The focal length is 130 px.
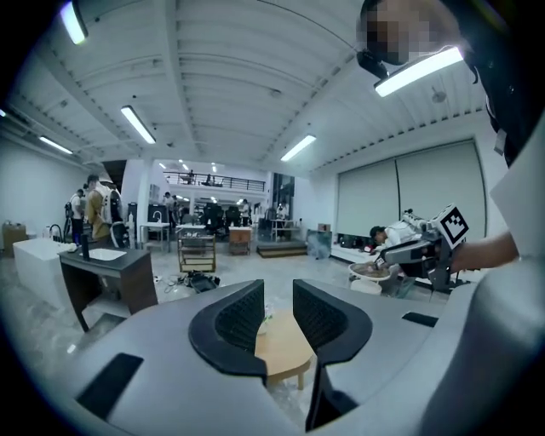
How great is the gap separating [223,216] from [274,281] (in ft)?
10.064

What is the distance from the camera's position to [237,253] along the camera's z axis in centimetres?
358.2

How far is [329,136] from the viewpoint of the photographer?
2372mm

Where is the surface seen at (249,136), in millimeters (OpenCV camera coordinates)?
(-570, -1806, 2594)

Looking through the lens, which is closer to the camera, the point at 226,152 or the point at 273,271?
the point at 273,271

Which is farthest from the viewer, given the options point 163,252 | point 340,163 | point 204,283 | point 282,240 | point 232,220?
point 282,240

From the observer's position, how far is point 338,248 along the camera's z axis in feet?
10.931

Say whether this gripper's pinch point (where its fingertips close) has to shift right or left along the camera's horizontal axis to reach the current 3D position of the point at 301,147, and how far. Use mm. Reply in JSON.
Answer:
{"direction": "right", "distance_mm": 521}

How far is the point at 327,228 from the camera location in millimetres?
3771

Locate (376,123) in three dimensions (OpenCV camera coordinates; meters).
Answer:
(1.854, -1.705, 1.678)

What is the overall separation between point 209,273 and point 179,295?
0.828 meters

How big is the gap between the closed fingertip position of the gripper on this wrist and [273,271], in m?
2.695

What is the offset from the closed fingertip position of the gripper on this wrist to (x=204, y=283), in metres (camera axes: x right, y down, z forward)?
(-1.060, 0.949, 1.546)

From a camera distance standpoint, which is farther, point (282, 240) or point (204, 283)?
point (282, 240)

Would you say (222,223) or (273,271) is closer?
(273,271)

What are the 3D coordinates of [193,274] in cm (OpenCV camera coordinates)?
(-134.9, 95.7, 182.1)

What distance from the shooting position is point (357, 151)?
108.63 inches

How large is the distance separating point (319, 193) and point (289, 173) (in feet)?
4.037

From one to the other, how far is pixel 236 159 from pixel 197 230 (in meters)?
2.264

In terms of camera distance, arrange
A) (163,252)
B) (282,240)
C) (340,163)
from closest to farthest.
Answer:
(163,252) < (340,163) < (282,240)

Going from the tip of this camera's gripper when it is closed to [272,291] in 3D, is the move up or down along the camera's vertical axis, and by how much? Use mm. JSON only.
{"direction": "down", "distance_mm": 1086}

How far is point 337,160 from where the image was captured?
3407 mm

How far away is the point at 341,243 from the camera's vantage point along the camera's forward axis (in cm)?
340.0

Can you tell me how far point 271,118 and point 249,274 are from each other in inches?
115.90

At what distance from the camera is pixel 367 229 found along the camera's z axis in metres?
2.821

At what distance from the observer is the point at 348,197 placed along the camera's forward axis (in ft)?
10.974

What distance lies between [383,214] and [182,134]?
4916mm
